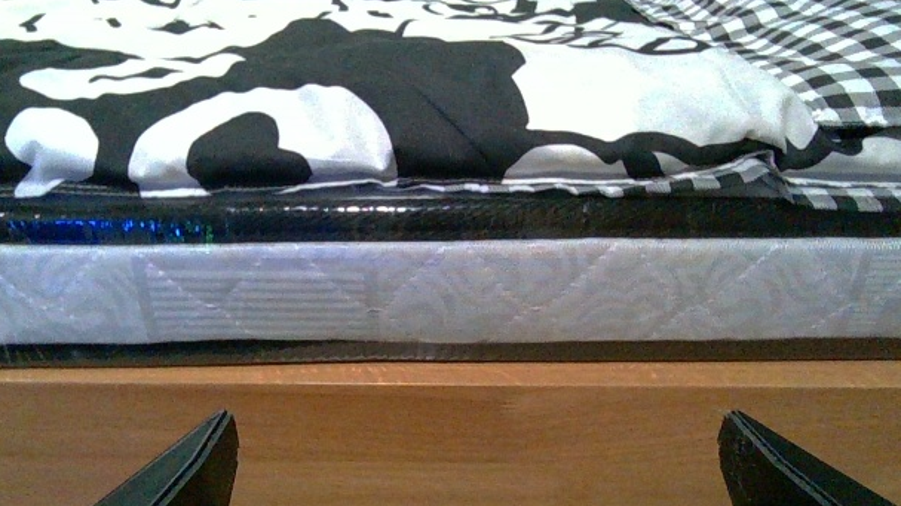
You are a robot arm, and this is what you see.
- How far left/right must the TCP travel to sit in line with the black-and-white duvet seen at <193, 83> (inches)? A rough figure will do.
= 5 to the left
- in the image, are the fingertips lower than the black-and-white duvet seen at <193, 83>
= yes
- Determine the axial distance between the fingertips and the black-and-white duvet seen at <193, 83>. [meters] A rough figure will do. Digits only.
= 0.25
